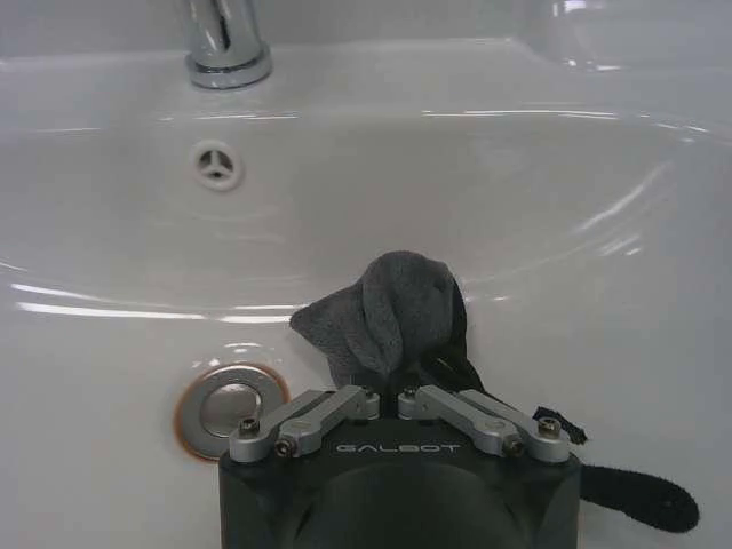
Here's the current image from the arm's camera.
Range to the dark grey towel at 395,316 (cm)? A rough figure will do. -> 22 cm
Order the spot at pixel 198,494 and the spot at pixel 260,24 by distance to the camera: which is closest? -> the spot at pixel 198,494
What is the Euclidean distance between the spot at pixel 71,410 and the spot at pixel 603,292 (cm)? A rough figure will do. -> 30 cm
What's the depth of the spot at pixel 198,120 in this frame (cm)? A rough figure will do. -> 23 cm
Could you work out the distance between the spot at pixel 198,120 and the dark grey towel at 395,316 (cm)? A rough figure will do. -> 14 cm
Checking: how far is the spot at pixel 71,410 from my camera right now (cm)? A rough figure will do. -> 25 cm
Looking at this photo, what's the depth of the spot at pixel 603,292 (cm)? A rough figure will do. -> 24 cm
